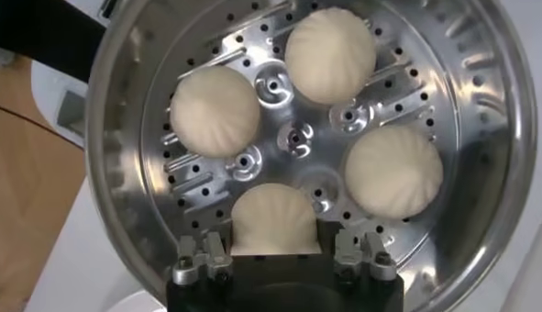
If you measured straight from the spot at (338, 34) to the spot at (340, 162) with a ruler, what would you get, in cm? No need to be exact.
Approximately 11 cm.
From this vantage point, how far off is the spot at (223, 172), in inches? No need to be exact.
Approximately 11 in.
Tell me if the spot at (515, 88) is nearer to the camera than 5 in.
No.
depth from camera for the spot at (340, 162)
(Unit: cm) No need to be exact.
Approximately 27 cm.
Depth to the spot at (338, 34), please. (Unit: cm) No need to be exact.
Approximately 23 cm.
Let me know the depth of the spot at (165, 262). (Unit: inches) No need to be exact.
Approximately 9 in.
